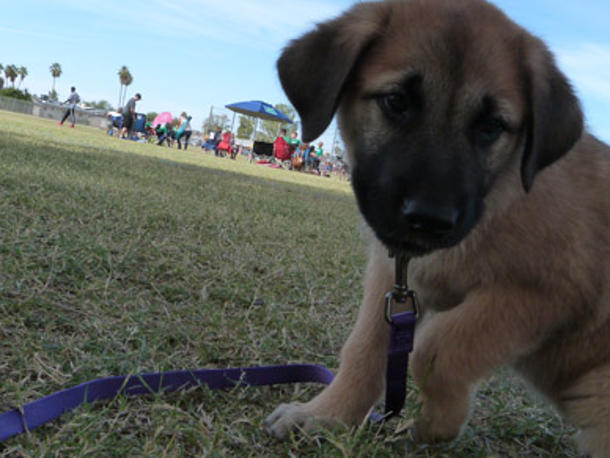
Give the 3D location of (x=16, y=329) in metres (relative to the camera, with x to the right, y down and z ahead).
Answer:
(-1.06, 0.36, 2.73)

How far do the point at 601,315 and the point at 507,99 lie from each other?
751 millimetres

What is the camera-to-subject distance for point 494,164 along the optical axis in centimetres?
235

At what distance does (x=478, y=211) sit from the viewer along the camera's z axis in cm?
219

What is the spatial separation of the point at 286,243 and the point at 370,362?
130 inches

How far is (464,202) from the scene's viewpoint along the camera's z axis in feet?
6.86

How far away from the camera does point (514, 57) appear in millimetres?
2396

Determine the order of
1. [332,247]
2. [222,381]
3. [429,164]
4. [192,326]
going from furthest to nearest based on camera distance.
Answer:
[332,247] → [192,326] → [222,381] → [429,164]

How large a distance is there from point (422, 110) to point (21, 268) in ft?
6.82

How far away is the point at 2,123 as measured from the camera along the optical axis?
62.4 feet

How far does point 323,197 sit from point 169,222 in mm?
8256

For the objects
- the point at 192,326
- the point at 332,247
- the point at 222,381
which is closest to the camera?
the point at 222,381

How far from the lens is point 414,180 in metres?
2.10

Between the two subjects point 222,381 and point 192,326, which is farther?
point 192,326

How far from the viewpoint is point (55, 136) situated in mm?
17676

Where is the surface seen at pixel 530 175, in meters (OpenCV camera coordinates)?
(0.72, -0.17, 2.24)

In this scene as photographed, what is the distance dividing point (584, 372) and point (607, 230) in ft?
1.52

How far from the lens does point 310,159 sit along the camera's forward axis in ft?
128

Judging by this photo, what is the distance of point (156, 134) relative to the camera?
37.8 metres

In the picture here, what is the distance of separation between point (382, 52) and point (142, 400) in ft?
4.47

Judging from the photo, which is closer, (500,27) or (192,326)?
(500,27)

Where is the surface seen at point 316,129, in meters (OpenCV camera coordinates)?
(0.04, -0.33, 2.35)

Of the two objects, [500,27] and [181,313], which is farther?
[181,313]
